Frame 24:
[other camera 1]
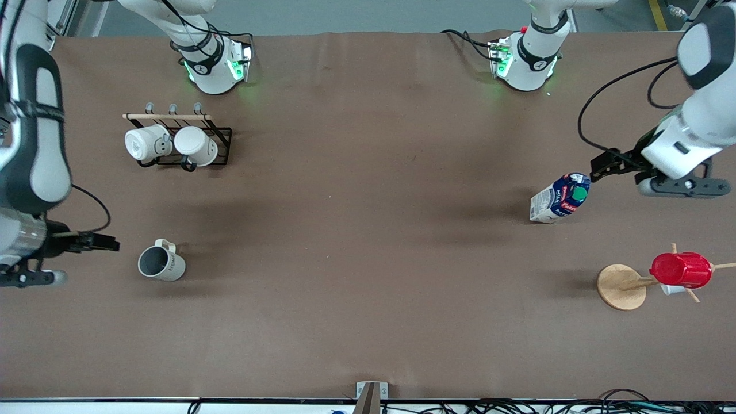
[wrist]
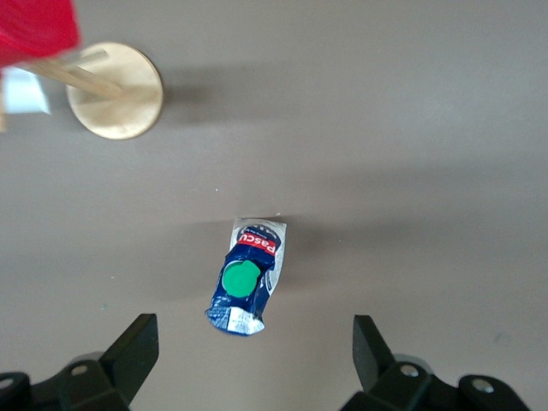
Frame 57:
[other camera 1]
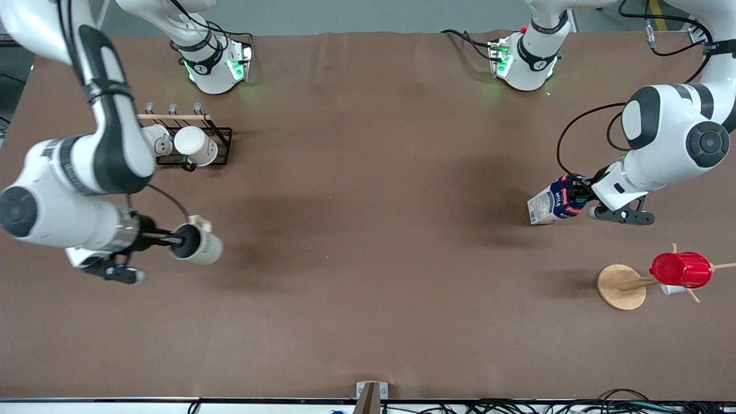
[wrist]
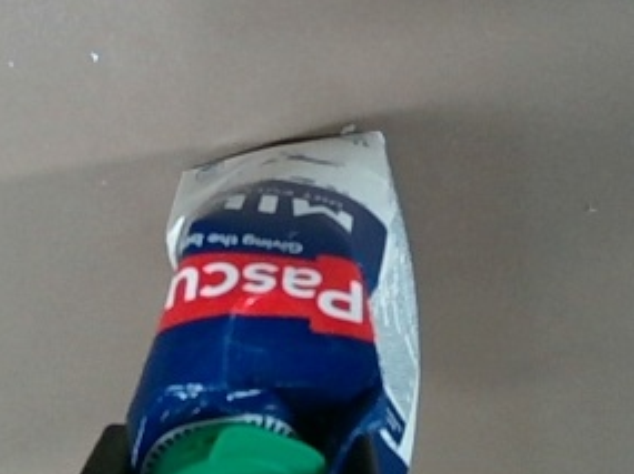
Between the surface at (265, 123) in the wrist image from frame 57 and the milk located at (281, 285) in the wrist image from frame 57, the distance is 155 mm.
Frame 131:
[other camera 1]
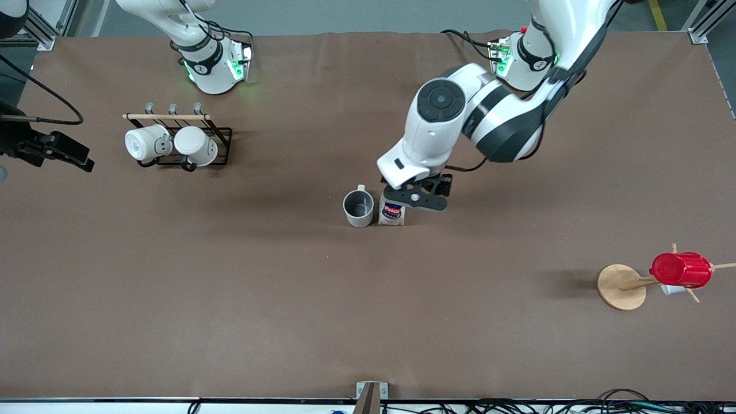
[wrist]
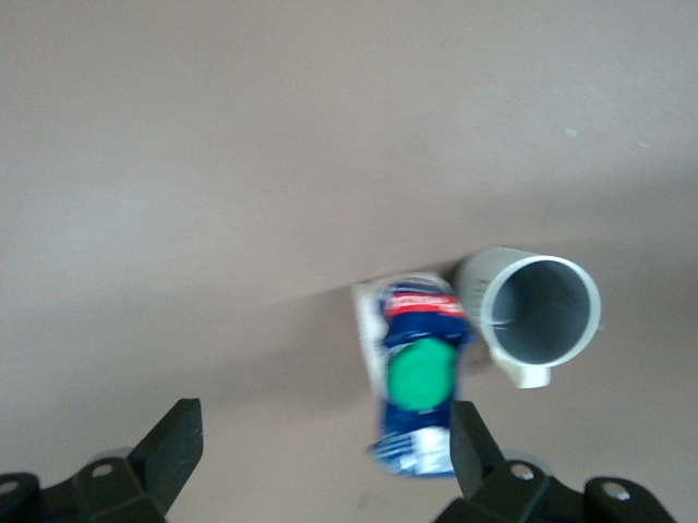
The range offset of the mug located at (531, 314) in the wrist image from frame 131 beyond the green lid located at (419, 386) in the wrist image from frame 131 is 172 mm.
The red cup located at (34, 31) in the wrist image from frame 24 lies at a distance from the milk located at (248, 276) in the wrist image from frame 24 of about 228 mm.
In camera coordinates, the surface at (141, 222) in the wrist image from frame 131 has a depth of 384 mm.
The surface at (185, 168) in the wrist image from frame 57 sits 320 mm from the camera.
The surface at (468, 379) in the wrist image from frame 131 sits 406 mm from the camera.
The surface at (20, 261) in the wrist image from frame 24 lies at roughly 490 mm from the camera.
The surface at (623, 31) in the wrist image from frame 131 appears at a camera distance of 361 mm.
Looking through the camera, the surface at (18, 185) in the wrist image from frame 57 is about 317 mm away.
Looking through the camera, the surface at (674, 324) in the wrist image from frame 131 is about 399 mm away.
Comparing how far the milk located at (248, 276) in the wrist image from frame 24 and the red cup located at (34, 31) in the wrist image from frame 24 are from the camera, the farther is the milk.
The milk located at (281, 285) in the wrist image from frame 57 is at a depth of 170 mm.
